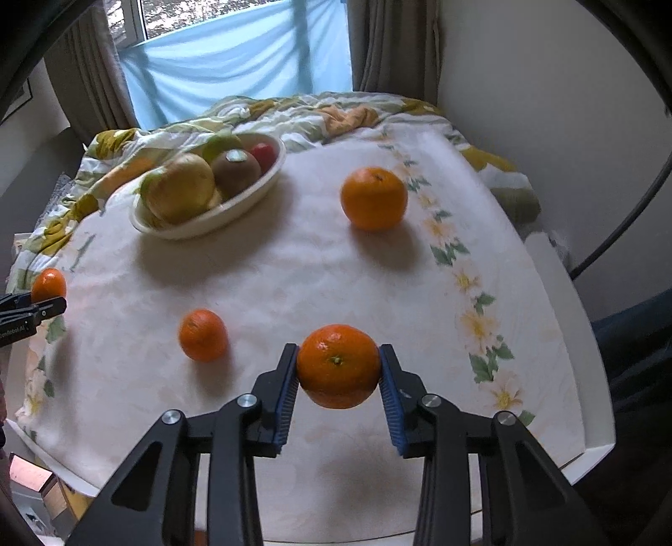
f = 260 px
Input: whats closer to the camera the surface at (307,325) or the surface at (526,192)
Options: the surface at (526,192) | the surface at (307,325)
Output: the surface at (307,325)
Input: Tell me if the surface at (348,192) is farther away than the surface at (309,345).
Options: No | Yes
Output: Yes
Input: Depth comparison between the surface at (230,142) and the surface at (314,458): which is farther?
Options: the surface at (230,142) | the surface at (314,458)
Output: the surface at (230,142)
